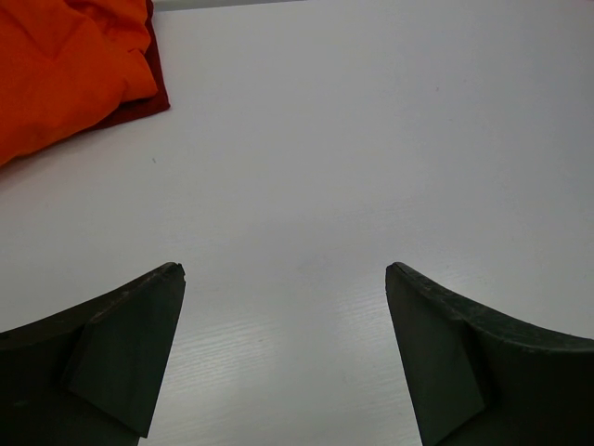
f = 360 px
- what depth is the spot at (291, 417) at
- 31.0 centimetres
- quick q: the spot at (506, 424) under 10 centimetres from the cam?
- yes
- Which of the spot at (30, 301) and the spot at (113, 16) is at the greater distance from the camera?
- the spot at (113, 16)
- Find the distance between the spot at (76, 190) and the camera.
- 38.0 centimetres
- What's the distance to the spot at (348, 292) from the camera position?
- 35.7 centimetres
